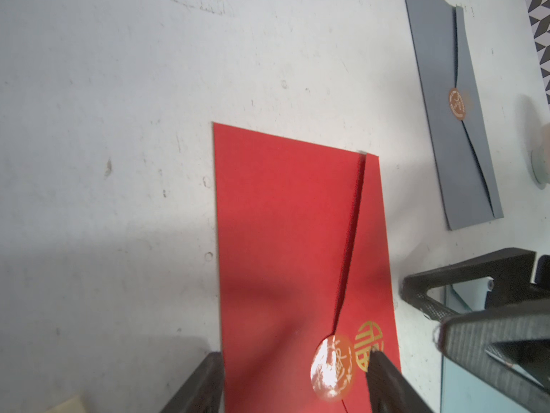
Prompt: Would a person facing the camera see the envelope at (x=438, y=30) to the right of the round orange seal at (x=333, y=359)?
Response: No

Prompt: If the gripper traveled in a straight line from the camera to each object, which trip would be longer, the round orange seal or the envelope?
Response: The envelope

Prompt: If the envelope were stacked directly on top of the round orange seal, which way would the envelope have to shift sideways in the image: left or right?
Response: Left

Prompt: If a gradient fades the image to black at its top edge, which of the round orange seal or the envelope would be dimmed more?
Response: The envelope

